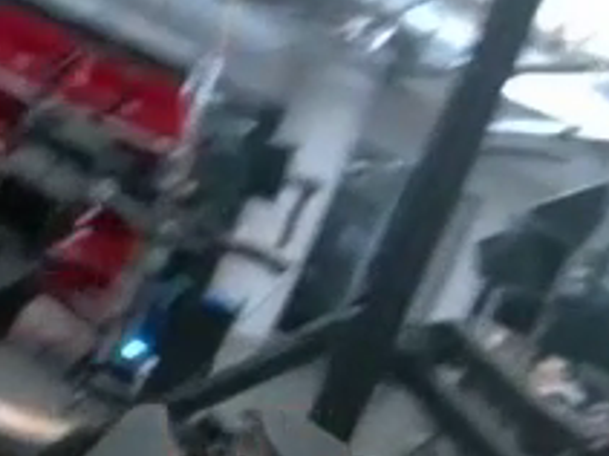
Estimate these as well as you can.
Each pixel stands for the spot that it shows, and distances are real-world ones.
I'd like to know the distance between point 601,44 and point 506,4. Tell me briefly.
The distance separating point 601,44 and point 506,4 is roughly 4.14 m.
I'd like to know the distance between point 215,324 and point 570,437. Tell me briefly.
The distance separating point 215,324 and point 570,437 is roughly 3.12 m.
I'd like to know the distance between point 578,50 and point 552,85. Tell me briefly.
The distance separating point 578,50 and point 552,85 is roughly 0.21 m.
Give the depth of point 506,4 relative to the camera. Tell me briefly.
The camera depth at point 506,4 is 0.89 m.
